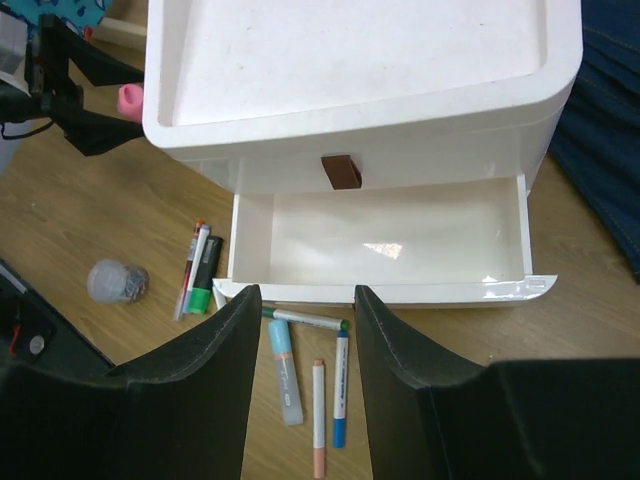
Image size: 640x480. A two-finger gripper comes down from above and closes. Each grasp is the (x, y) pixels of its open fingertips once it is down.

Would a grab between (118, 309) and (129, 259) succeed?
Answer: Yes

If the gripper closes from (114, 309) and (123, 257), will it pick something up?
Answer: Yes

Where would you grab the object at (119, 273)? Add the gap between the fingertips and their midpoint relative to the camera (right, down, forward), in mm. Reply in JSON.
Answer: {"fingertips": [[113, 311], [126, 256]], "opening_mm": 79, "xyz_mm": [-285, 58, 548]}

